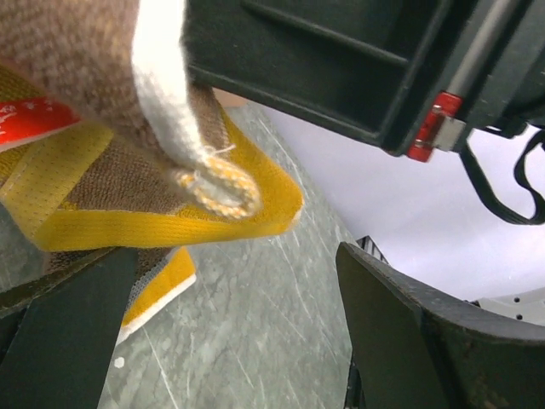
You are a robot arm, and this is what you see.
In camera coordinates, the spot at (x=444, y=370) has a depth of seventy-two millimetres.
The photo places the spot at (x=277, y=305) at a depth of three hundred eighty-eight millimetres.
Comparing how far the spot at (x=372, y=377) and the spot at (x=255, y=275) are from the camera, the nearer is the spot at (x=372, y=377).
